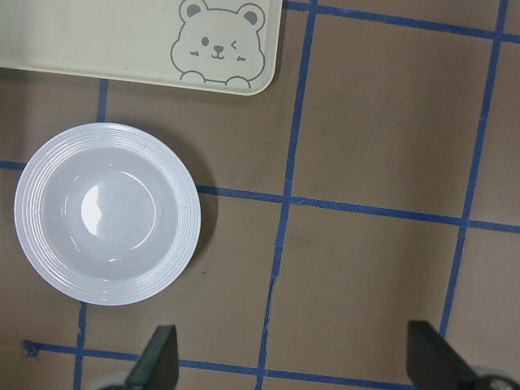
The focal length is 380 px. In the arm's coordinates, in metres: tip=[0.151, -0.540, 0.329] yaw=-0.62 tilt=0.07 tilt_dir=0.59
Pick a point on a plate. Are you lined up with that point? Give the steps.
Plate: pixel (107, 207)
Where the gripper would land: (265, 227)
Offset right in the image: about -0.199 m
Offset up in the image: about 0.032 m
Image right, in the arm's axes = (cos(yaw), sin(yaw)) = (cos(-0.62), sin(-0.62)) = (0.814, -0.581)
Image up, in the arm's axes = (-sin(yaw), cos(yaw)) = (0.581, 0.814)
Move = offset right * image right + offset up * image up = -0.199 * (0.814, -0.581) + 0.032 * (0.581, 0.814) = (-0.143, 0.142) m
Goal = tip + move = (0.151, -0.540) + (-0.143, 0.142) = (0.008, -0.398) m
Distance to move = sqrt((-0.143)^2 + 0.142^2) = 0.202 m
Lined up (within 0.02 m)? 0.202 >= 0.02, so no
